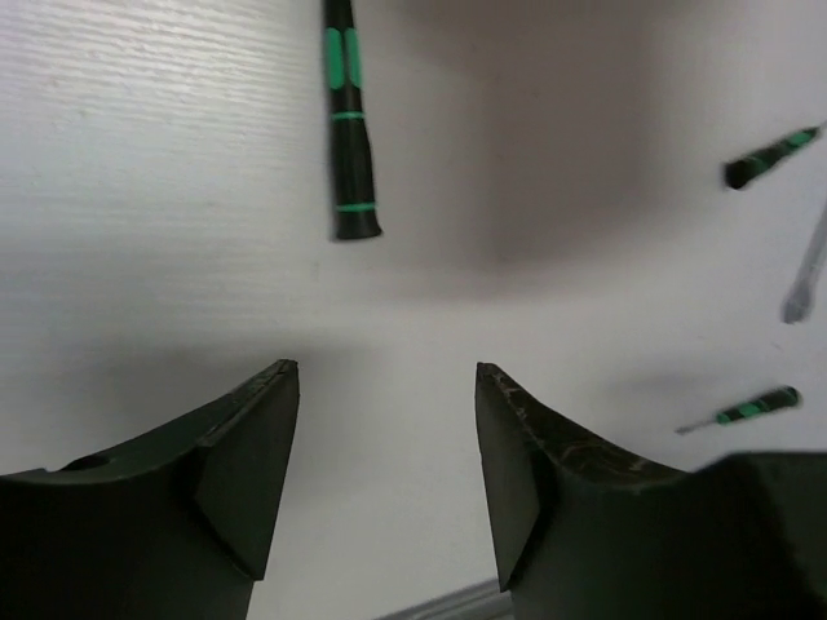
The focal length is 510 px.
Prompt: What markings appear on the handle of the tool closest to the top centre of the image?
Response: The handle bears green bands and elongated green patches.

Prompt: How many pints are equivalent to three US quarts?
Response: Three US quarts are equivalent to six US pints.

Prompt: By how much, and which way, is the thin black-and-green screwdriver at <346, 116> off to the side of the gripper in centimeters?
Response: left: 1.7 centimeters

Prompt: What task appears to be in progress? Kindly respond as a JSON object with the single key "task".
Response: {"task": "positioning the gripper over a surface with scattered hand tools, possibly to pick one up"}

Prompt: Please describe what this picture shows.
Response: A dark two-fingered gripper is positioned over a pale surface on which several black-and-green handled tools and a grey metal tool are lying.

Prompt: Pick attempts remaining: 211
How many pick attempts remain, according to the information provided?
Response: There are 211 pick attempts remaining.

